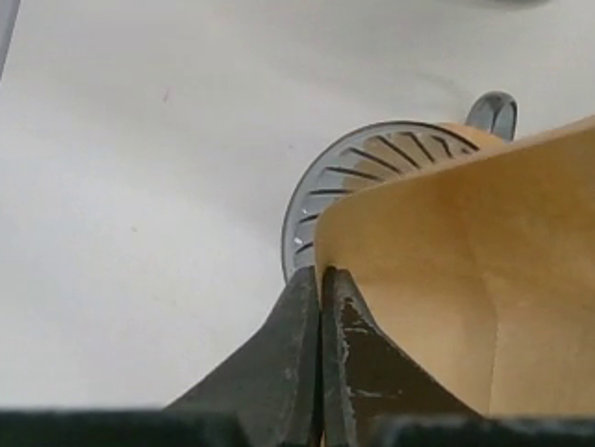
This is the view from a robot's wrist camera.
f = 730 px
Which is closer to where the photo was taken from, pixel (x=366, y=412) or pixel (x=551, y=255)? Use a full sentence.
For pixel (x=366, y=412) versus pixel (x=551, y=255), closer to the camera is pixel (x=366, y=412).

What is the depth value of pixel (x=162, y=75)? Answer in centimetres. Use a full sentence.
The estimated depth of pixel (x=162, y=75) from the camera is 55.5 centimetres.

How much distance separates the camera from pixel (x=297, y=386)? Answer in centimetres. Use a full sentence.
The distance from the camera to pixel (x=297, y=386) is 8.7 centimetres.

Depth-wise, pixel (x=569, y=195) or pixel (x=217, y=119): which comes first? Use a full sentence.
Of pixel (x=569, y=195) and pixel (x=217, y=119), the camera is closer to pixel (x=569, y=195).

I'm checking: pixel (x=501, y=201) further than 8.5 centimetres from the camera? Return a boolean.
True

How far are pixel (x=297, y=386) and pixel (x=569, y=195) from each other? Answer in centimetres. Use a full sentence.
A straight line from pixel (x=297, y=386) to pixel (x=569, y=195) would be 9.8 centimetres long.

